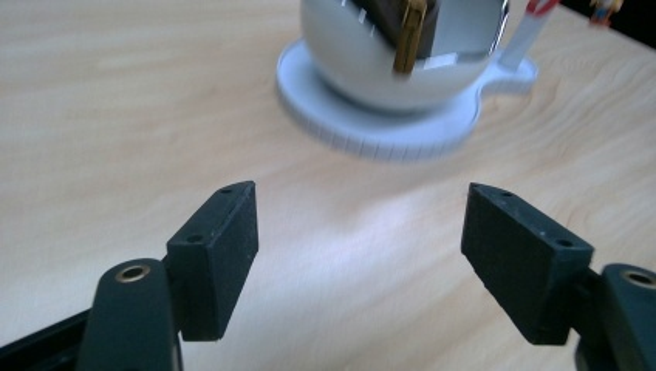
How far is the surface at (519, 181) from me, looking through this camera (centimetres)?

Maybe 24.0 centimetres.

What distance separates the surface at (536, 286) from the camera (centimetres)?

Around 7.1 centimetres.

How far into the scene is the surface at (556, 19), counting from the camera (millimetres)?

475 millimetres or so.

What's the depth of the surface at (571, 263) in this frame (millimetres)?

I'd say 66 millimetres.

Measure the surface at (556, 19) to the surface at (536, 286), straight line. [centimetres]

Roughly 55.6 centimetres in a straight line.

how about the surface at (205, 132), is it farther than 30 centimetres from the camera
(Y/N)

N

